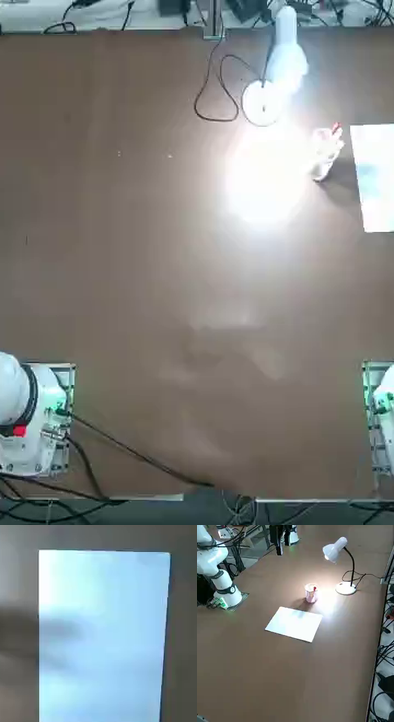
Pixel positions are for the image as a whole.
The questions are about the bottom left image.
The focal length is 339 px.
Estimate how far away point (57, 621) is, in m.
0.566
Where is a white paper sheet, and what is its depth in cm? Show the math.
Location: (104, 639)
Endpoints: (39, 637), (164, 640)
Span in pixels = √((164 - 39)² + (640 - 637)²) = 125 px
Real span ≈ 21.2 cm
Distance from the camera = focal length · real span / span in pixels = 339 · 21.2 / 125 = 57.5 cm
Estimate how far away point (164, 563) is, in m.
0.546
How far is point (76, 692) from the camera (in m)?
0.591
